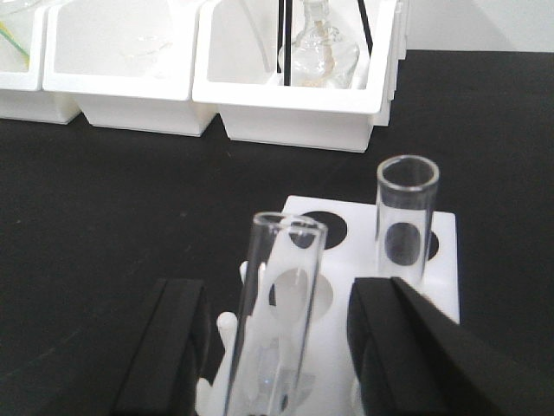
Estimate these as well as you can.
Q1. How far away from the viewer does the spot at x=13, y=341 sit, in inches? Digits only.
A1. 10.3

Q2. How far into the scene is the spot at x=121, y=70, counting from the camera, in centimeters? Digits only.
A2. 47.0

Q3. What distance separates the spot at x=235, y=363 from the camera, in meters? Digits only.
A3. 0.118

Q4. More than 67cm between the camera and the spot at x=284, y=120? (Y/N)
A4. N.

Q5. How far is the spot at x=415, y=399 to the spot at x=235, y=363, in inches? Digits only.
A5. 2.3

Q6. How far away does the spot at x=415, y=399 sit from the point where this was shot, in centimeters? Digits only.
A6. 7.4

